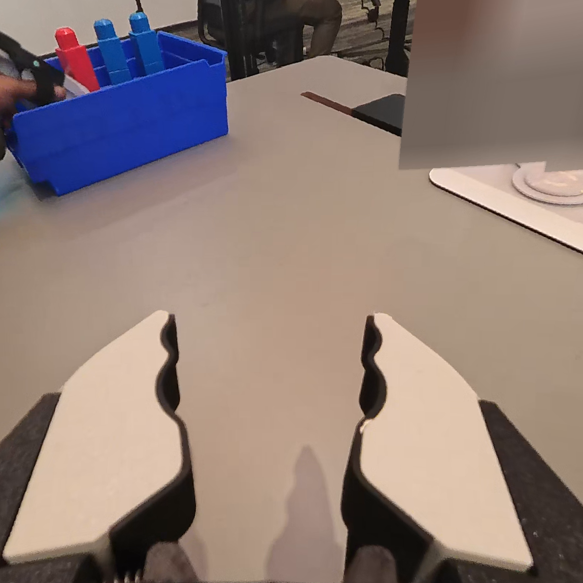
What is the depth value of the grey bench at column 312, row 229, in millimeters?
About 436 millimeters from the camera.
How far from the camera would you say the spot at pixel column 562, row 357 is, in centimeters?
Somewhere near 29.5 centimeters.
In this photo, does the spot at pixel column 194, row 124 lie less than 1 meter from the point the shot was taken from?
Yes.
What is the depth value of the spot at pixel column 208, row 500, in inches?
Approximately 8.8 inches.
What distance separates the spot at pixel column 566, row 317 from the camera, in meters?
Roughly 0.323 meters from the viewpoint.
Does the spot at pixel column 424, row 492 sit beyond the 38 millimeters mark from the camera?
Yes.
